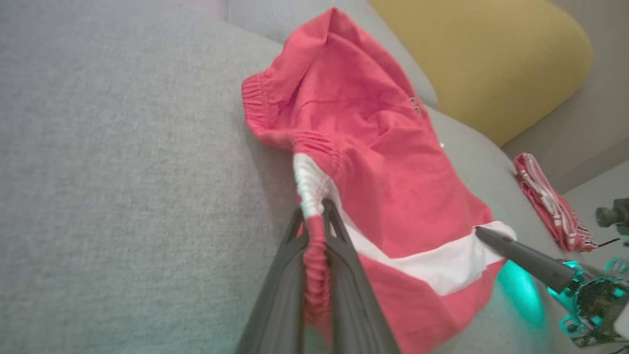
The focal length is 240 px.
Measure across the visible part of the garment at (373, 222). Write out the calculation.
Real size: about 20.0 cm
Edges: (268, 69), (451, 335)
Apparent size = sqrt((451 - 268)^2 + (335 - 69)^2) = 323 px
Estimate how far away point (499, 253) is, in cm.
21.7
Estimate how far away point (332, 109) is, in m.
0.182
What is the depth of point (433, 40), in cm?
81.2
